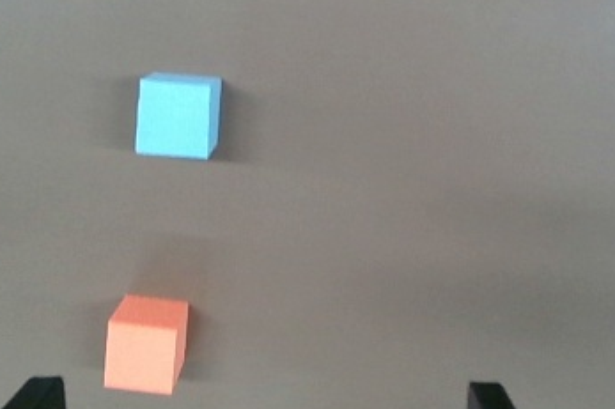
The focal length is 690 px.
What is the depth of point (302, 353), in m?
0.661
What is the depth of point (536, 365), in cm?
66.6
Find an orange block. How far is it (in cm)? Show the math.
Location: (146, 340)
Edges: (140, 389), (151, 298)
Size in the image = sqrt((151 - 140)**2 + (389 - 298)**2) = 92 px
Physical size ~ 8.1 cm
Distance = focal length * physical size / size in the image = 690 * 8.1 / 92 = 60.8 cm
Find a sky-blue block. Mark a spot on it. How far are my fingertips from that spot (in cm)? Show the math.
Where the fingertips would meet: at (273, 397), depth ~ 16.4 cm
Sky-blue block: at (178, 105), depth ~ 54.6 cm
Ahead = object depth - fingertip depth = 54.6 - 16.4 = 38.2 cm
Right of the fingertips ~ -10.1 cm
Down from the fingertips ~ -9.4 cm
Total distance = sqrt(ahead**2 + right**2 + down**2) = sqrt(38.2**2 + (-10.1)**2 + (-9.4)**2) = 40.6 cm
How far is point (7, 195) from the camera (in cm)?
62.6
